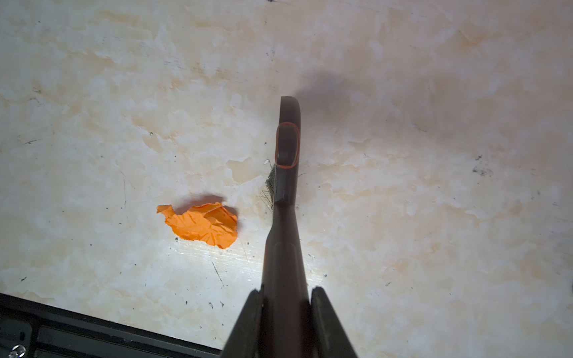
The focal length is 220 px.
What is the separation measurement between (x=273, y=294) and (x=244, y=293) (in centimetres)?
23.2

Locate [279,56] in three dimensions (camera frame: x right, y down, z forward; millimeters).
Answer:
(-9, -139, 267)

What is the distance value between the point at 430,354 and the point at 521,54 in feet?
1.221

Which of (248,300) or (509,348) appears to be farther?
(509,348)

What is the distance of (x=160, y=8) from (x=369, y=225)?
0.353 m

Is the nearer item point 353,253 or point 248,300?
point 248,300

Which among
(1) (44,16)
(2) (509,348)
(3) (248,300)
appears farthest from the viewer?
(2) (509,348)

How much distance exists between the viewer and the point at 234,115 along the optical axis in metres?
0.272

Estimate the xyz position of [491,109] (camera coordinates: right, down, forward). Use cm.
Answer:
(25.4, -8.1, 27.5)

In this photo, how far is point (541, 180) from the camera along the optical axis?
0.926 feet

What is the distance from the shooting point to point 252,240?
0.934 feet

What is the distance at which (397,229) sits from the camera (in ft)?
0.935

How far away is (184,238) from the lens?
0.276 metres

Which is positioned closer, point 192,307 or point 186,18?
point 186,18

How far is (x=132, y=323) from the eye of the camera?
0.953 ft

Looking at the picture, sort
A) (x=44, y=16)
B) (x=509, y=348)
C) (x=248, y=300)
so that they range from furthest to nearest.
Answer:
(x=509, y=348) → (x=44, y=16) → (x=248, y=300)

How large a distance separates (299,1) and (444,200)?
290 millimetres

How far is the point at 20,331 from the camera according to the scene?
278 mm

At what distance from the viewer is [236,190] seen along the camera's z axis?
0.279 metres

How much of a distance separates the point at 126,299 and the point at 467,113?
0.479m

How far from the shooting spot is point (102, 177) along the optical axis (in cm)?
27.6

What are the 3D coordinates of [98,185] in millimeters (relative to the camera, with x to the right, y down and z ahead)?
(-232, 7, 276)

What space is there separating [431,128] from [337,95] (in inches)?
4.87
